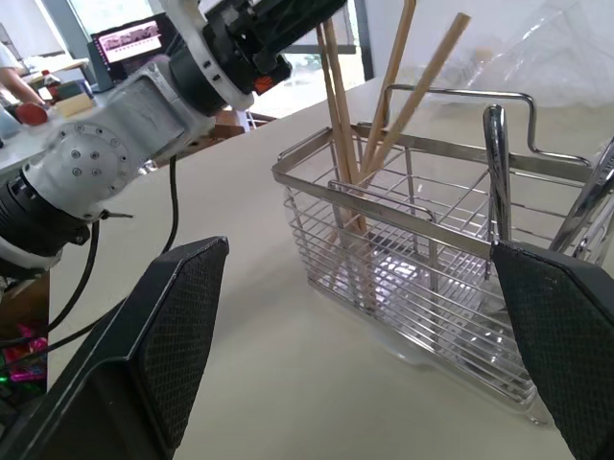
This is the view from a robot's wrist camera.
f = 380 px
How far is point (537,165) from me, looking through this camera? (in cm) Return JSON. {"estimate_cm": 22.2}
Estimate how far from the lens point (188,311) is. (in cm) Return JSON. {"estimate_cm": 7.4}
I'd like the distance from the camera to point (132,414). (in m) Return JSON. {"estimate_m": 0.060}
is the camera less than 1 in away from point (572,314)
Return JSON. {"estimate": false}
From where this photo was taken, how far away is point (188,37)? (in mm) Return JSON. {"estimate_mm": 220}
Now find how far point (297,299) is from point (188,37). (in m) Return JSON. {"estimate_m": 0.236}
